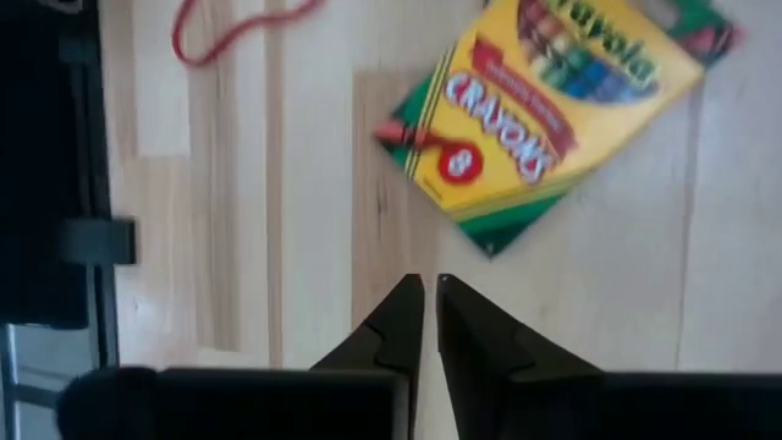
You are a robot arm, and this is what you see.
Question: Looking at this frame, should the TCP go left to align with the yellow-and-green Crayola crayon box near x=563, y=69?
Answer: no

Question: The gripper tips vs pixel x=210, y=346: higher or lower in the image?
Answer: higher

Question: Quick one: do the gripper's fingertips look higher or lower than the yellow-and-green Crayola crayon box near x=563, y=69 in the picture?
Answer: lower

